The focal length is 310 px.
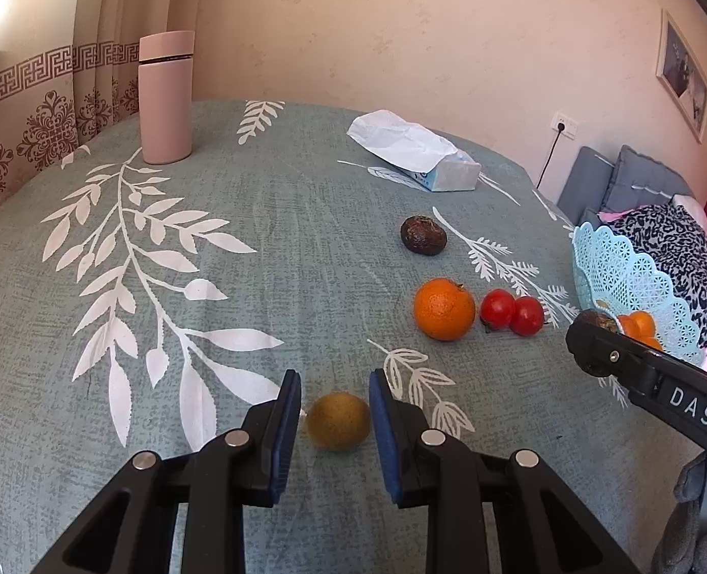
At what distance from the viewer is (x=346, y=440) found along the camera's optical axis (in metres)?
0.114

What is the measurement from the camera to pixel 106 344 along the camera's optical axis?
12.9 centimetres

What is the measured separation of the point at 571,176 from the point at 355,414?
1.693 metres

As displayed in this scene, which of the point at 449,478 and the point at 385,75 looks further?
the point at 385,75

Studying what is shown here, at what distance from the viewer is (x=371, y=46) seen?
2.716 feet

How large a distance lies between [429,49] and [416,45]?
0.176 ft

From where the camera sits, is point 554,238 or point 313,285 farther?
point 554,238

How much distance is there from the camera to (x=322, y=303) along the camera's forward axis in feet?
0.623

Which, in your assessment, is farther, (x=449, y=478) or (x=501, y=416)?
(x=501, y=416)

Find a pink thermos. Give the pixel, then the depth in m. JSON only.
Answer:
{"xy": [165, 99], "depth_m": 0.249}

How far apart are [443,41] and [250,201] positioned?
42.11 inches

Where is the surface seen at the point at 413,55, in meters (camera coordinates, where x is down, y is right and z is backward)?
(-0.812, 0.223, -0.860)

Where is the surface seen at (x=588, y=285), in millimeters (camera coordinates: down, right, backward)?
(-3, 192, -203)

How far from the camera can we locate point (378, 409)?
0.099m

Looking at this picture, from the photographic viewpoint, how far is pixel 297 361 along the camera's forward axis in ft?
0.513

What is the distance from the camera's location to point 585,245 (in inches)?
11.02

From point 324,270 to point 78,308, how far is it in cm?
16.9

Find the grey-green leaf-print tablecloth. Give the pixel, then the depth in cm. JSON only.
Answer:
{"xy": [84, 370], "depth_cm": 11.3}

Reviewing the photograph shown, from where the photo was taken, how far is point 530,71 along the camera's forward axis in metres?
0.903

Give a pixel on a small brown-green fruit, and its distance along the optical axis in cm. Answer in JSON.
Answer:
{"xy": [338, 421], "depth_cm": 11.2}
